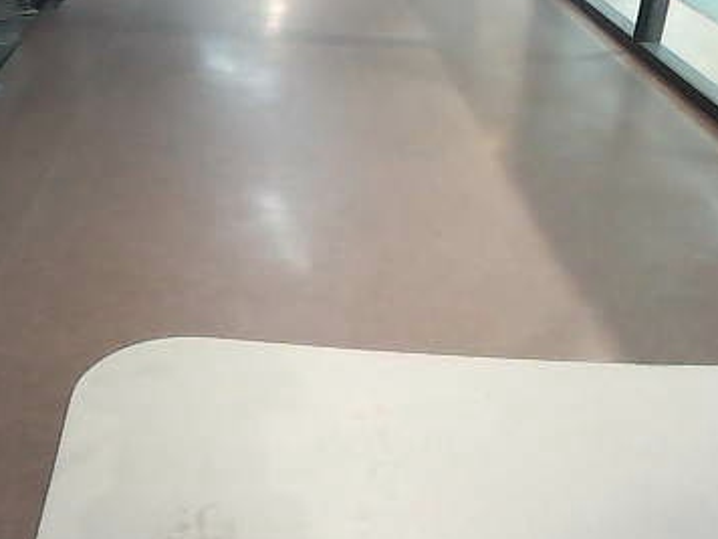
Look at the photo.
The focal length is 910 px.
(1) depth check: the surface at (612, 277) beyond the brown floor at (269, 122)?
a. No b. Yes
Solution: a
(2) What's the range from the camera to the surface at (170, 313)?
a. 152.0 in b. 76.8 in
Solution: b
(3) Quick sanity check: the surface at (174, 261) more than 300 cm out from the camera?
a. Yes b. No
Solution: b
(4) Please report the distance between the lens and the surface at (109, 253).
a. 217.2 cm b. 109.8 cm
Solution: a
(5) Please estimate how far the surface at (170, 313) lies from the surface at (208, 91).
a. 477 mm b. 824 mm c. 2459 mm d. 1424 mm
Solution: d
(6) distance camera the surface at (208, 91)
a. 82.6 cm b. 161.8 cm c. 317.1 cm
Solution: c
